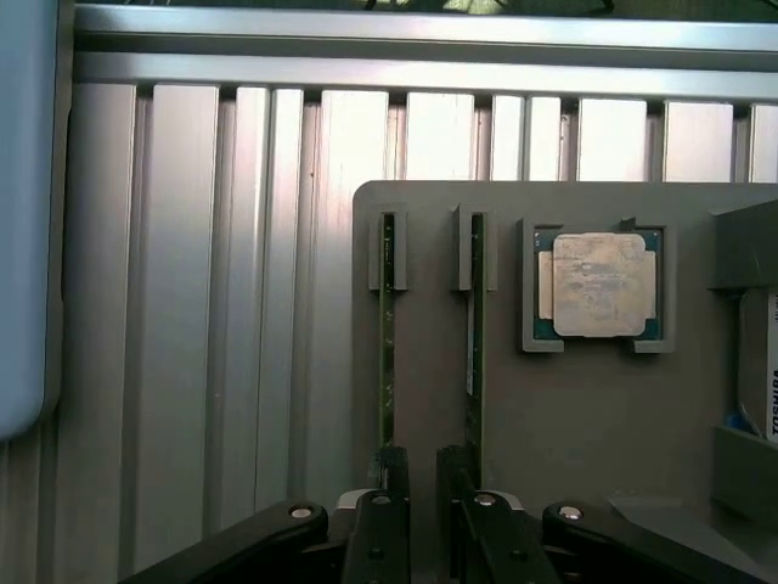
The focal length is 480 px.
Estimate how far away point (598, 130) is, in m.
0.220
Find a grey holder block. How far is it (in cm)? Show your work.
Pixel: (747, 231)
Edge pixels: (745, 207), (745, 287)
Size in the image = 287 - 207 = 80 px
Physical size ≈ 3.3 cm
Distance = focal length * physical size / size in the image = 480 * 3.3 / 80 = 19.8 cm
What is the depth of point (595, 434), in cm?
21.2
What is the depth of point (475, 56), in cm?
22.3
